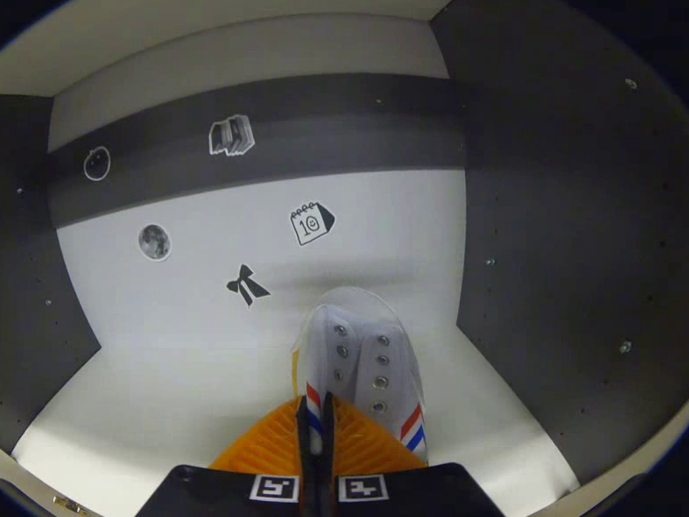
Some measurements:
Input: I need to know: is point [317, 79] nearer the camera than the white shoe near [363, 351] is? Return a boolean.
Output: false
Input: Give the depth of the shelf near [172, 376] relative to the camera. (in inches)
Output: 9.3 in
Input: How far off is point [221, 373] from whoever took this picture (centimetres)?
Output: 25.0 cm
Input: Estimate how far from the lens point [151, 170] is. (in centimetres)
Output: 21.4 cm
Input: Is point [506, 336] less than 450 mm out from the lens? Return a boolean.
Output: true
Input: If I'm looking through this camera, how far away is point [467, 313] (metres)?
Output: 0.291 m
